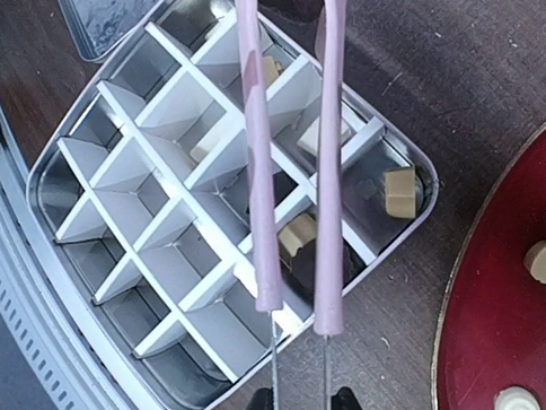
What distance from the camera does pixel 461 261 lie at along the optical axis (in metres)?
0.17

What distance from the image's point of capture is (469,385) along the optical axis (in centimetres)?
18.5

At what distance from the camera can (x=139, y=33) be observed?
0.20 metres

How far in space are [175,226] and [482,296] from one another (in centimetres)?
17.8

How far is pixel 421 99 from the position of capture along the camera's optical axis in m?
0.20

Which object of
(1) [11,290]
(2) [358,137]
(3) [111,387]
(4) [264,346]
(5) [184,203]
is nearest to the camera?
(2) [358,137]

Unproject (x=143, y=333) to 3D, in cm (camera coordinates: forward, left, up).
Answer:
(21.7, 7.9, -7.8)

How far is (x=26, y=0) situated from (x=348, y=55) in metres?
0.35

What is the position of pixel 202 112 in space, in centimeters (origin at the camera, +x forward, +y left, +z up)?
(23.3, 4.5, 5.8)

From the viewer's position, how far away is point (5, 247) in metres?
0.29

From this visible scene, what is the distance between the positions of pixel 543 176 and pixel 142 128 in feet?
0.74

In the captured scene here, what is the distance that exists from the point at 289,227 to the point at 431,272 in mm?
84

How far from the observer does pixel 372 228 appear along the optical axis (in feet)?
0.67

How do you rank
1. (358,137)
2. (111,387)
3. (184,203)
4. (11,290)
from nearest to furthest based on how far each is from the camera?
1. (358,137)
2. (184,203)
3. (111,387)
4. (11,290)

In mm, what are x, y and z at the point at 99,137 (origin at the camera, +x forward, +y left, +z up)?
(244, 120, 46)

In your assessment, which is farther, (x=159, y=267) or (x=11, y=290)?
(x=11, y=290)

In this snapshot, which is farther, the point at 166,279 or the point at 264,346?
the point at 264,346

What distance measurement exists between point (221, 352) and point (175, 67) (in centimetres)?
18.0

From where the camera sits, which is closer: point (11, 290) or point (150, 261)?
point (150, 261)

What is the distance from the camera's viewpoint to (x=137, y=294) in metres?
0.24

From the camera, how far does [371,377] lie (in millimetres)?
206

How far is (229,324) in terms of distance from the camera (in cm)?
21.1

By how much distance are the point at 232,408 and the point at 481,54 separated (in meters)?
0.27
